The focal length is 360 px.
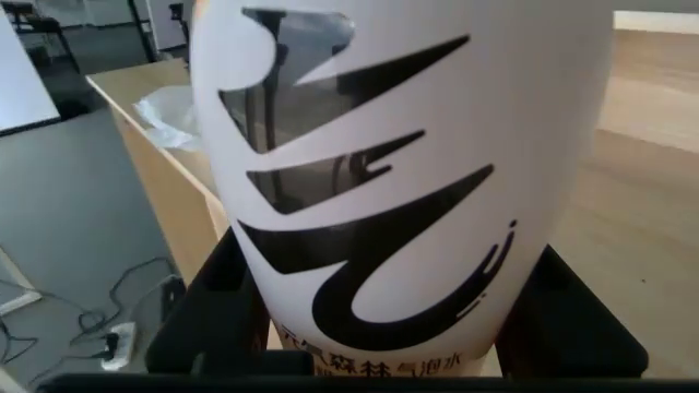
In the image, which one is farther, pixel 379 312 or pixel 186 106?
pixel 186 106

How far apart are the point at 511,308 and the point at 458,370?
1.9cm

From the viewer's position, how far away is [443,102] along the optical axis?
0.156ft

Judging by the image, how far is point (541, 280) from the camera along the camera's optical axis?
0.276 feet

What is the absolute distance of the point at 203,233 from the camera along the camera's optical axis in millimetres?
1402

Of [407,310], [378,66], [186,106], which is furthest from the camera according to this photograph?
[186,106]

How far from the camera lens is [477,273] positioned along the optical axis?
64mm

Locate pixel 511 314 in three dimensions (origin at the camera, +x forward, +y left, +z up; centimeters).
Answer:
(8.2, -3.8, -2.7)

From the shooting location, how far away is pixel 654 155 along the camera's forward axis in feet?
1.525

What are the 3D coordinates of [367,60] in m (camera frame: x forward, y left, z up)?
(0.045, -0.002, 0.017)

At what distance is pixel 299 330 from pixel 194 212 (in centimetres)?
140.2

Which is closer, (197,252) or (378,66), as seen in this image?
(378,66)

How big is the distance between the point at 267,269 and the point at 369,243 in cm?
2.3

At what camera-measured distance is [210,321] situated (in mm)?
72

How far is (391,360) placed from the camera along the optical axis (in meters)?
0.075

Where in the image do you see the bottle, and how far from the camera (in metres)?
[404, 174], 0.052 metres

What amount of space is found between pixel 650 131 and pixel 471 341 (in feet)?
1.900

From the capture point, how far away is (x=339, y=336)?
72 millimetres
